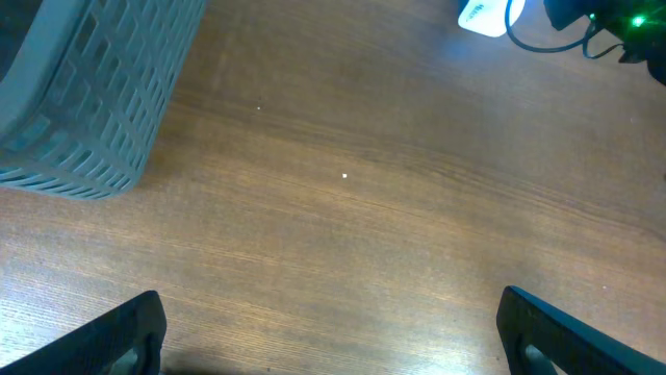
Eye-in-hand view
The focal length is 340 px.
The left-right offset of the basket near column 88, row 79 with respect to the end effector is eighteen centimetres left.
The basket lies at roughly twenty-four centimetres from the camera.
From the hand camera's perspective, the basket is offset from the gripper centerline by four centimetres up.
